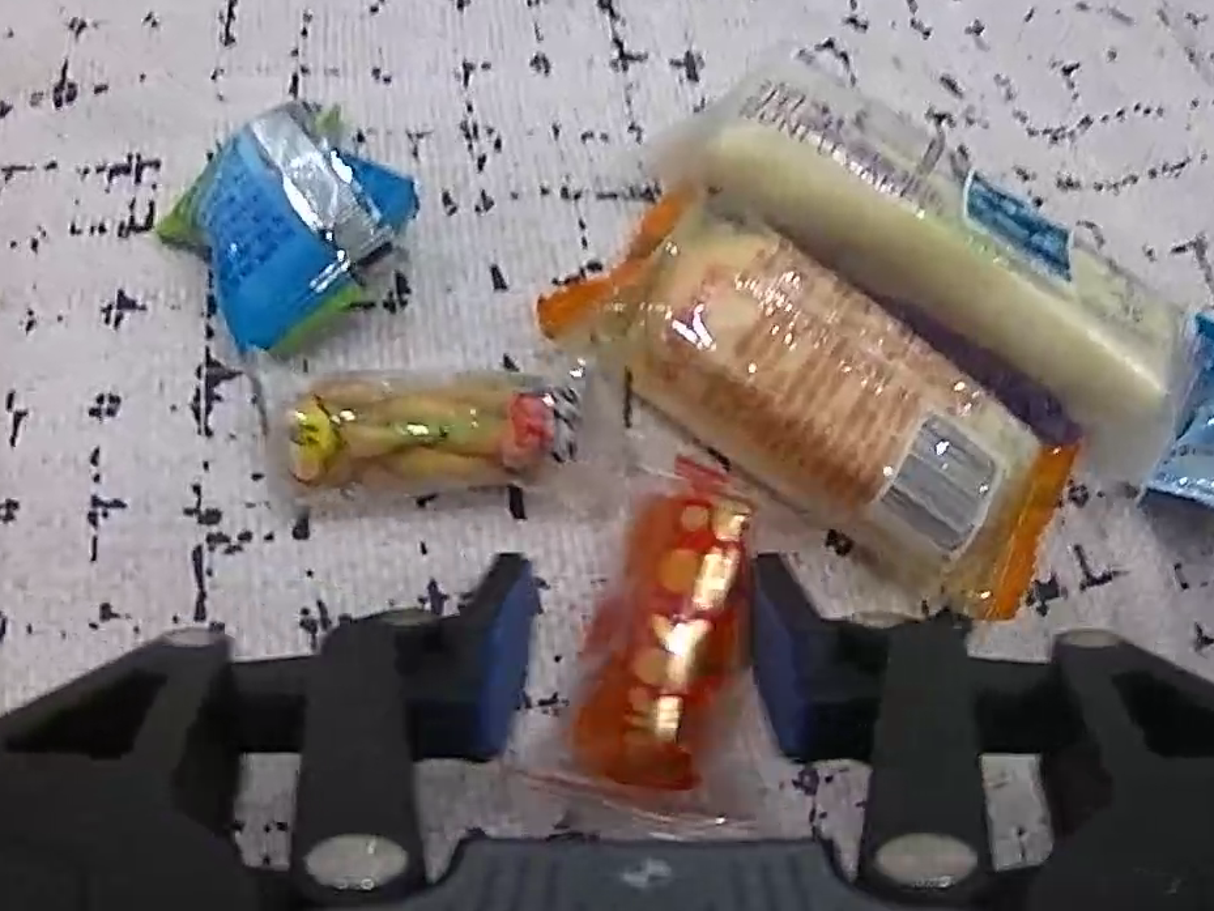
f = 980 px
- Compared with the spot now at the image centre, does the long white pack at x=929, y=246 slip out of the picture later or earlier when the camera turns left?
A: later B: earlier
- B
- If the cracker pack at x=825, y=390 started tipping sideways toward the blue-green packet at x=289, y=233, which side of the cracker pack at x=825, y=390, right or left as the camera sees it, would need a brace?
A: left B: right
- A
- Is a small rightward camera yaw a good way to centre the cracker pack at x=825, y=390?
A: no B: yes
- B
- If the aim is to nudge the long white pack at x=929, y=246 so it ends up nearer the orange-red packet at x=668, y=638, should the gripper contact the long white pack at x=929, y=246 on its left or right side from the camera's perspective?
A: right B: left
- A
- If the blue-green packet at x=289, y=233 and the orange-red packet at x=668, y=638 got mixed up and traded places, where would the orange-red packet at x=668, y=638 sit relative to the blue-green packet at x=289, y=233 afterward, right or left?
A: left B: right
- A
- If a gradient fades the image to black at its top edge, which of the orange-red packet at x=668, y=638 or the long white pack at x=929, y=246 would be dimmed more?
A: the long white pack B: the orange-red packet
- A
